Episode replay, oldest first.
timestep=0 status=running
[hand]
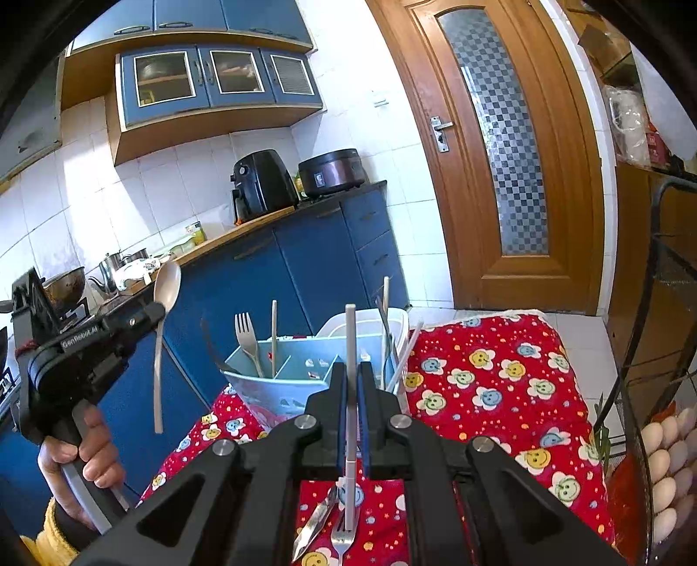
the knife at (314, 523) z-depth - 0.201 metres
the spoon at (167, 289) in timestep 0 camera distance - 0.221 metres
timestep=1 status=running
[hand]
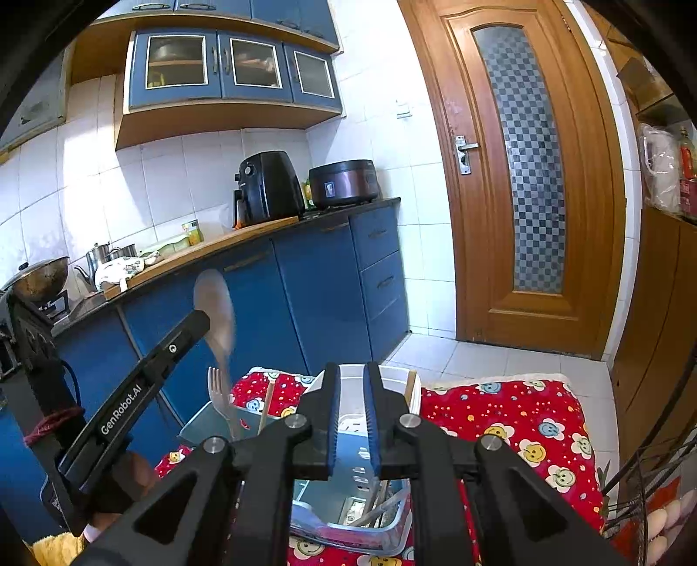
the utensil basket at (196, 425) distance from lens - 0.202 metres
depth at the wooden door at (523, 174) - 0.853 metres
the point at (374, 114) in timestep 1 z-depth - 1.109 metres
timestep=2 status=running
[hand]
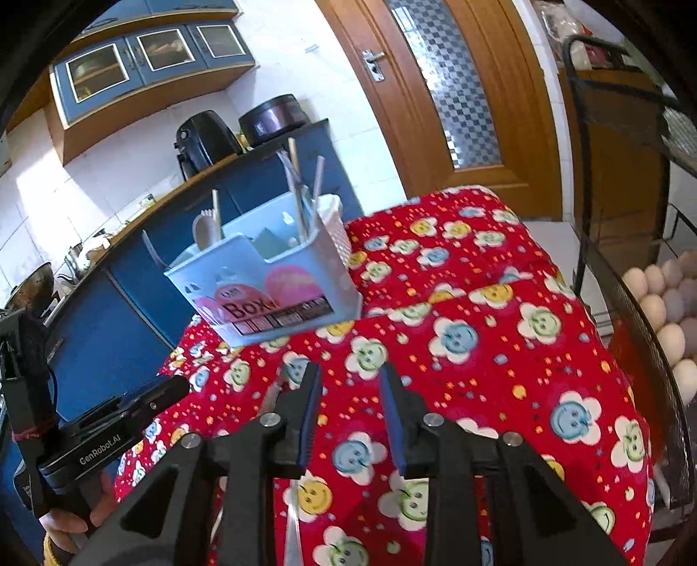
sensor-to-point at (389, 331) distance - 0.228 metres
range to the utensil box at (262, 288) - 0.244 metres
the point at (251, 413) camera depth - 0.231 metres
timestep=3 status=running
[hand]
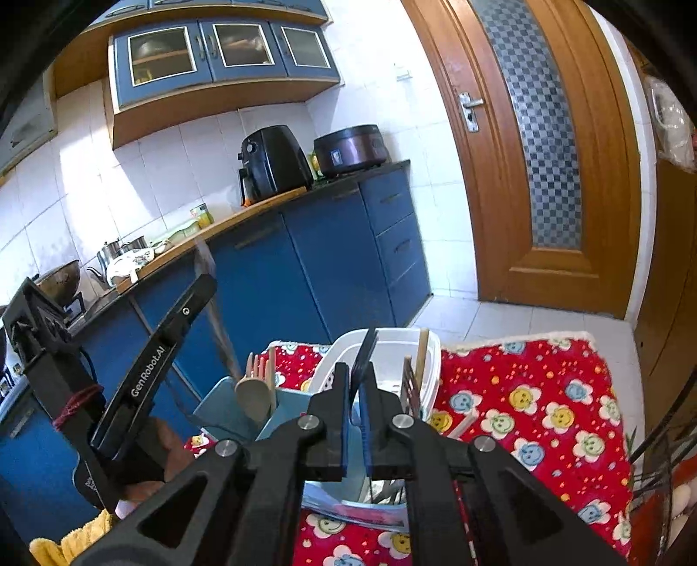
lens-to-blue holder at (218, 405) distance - 0.218 metres
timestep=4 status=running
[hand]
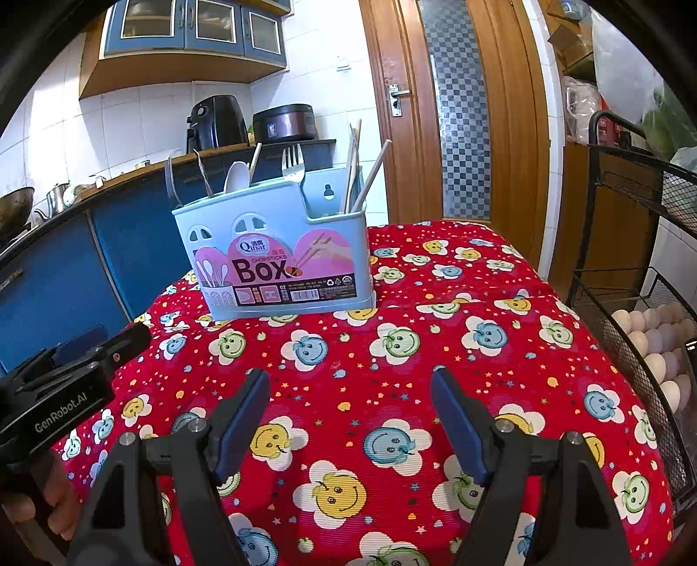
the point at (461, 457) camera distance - 0.072 metres
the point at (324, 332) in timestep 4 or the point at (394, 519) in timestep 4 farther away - the point at (324, 332) in timestep 4
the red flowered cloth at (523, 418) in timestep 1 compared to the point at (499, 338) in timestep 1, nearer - the red flowered cloth at (523, 418) in timestep 1
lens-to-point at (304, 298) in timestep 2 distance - 0.253 metres
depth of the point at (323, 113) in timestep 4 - 1.191 metres
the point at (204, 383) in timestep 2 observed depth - 0.283 metres
